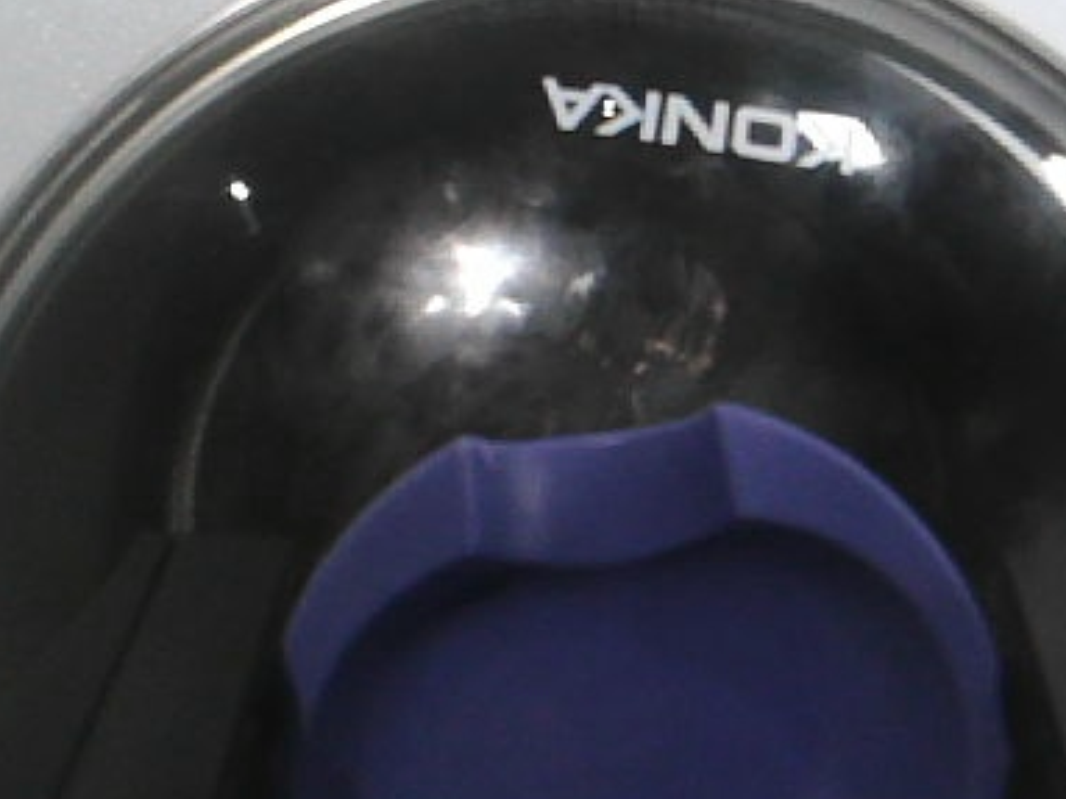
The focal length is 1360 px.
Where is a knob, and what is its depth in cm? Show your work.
Pixel: (641, 730)
Opposite edges: (290, 729), (1006, 729)
Apparent size = 1006 - 290 = 716 px
True size ≈ 5.0 cm
Distance from the camera = focal length × true size / apparent size = 1360 × 5.0 / 716 = 9.5 cm
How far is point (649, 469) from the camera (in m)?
0.099
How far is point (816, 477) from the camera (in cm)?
9.8
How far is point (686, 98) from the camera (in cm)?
19.1
